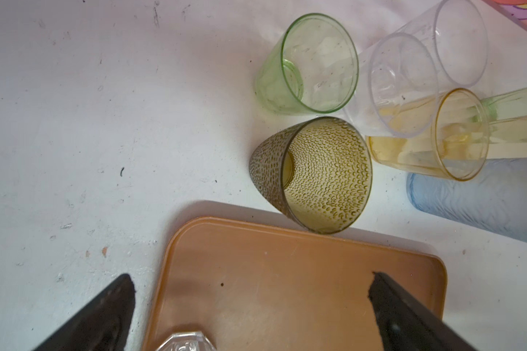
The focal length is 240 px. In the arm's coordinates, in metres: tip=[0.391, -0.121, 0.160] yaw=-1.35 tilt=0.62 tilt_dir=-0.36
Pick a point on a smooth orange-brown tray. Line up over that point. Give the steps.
Smooth orange-brown tray: pixel (270, 288)
Spot straight below the gripper: (194, 218)
Gap right in the picture ≈ 0.081 m
Gap up in the picture ≈ -0.076 m
Picture right, in the arm's axes = (cos(yaw), sin(yaw)) = (cos(-1.35), sin(-1.35)) = (0.219, -0.976)
Picture up, in the arm's axes = (-sin(yaw), cos(yaw)) = (0.976, 0.219)
Move = gap right * picture right + gap up * picture up = 0.081 * (0.219, -0.976) + (-0.076) * (0.976, 0.219) = (-0.056, -0.096) m
Target = tip + move = (0.391, -0.121) + (-0.056, -0.096) = (0.335, -0.217) m
Distance to move = sqrt((-0.056)^2 + (-0.096)^2) = 0.111 m
Already lined up (within 0.02 m)? 0.111 >= 0.02, so no
